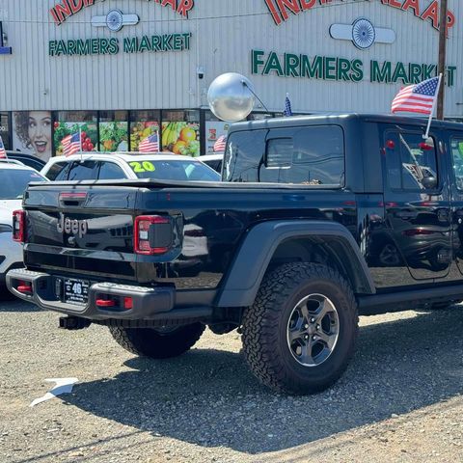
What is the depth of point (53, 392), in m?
5.430
